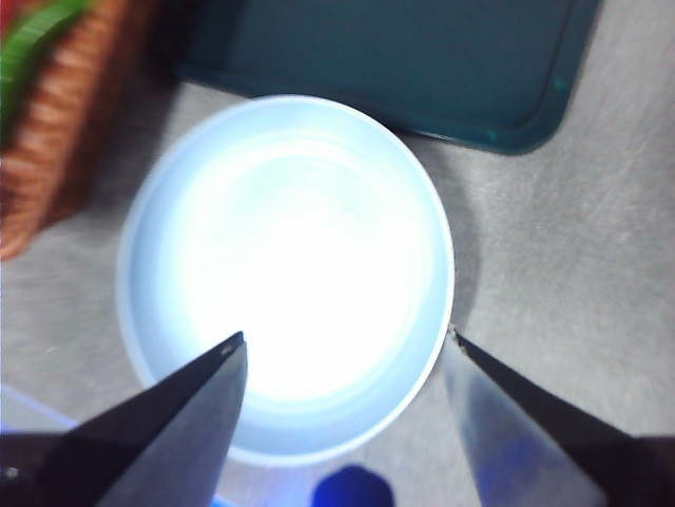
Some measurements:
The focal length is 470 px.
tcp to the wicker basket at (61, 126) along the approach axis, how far I'd say 159 mm.
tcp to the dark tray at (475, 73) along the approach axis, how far I'd say 166 mm.
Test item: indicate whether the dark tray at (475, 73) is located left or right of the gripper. I'd say right.
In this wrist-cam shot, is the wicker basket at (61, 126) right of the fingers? No.
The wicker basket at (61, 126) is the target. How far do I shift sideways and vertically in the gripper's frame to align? Move 158 mm to the left and 41 mm up.
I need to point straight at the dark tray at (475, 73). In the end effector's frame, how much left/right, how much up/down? To line the gripper up with the dark tray at (475, 73) in its own frame, it should move 72 mm to the right and 69 mm up.
